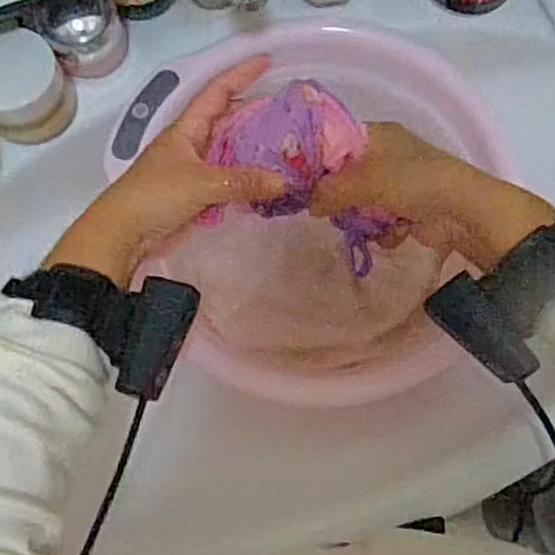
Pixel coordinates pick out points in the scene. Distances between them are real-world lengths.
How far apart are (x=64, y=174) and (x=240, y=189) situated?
0.211 m

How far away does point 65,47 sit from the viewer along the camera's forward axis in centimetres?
51.7

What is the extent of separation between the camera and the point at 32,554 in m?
0.330

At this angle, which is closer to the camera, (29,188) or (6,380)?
(6,380)

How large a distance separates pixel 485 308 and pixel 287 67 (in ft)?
0.965

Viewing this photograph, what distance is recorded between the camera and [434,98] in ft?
1.819

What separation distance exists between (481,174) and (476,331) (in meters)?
0.093

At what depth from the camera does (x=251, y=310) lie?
535 mm

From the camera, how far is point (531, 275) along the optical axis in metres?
0.363

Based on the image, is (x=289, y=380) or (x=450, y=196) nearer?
(x=450, y=196)

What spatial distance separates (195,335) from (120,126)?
17.9cm

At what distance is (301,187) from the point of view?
410 mm

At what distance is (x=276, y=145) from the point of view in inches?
15.96

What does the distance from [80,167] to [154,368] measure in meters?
0.238

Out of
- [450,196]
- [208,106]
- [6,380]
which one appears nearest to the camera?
[6,380]

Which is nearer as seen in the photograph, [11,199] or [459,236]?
[459,236]

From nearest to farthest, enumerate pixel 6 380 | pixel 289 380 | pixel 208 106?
1. pixel 6 380
2. pixel 208 106
3. pixel 289 380

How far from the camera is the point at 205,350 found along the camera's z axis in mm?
524

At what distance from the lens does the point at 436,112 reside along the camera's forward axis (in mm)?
557

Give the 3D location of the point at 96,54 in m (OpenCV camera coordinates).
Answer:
(-0.144, -0.179, 0.529)

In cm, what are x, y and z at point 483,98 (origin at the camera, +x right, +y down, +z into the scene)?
(18.0, -15.7, 55.2)

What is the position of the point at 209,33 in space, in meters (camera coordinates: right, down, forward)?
(-0.058, -0.212, 0.565)

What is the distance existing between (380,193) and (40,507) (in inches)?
9.84
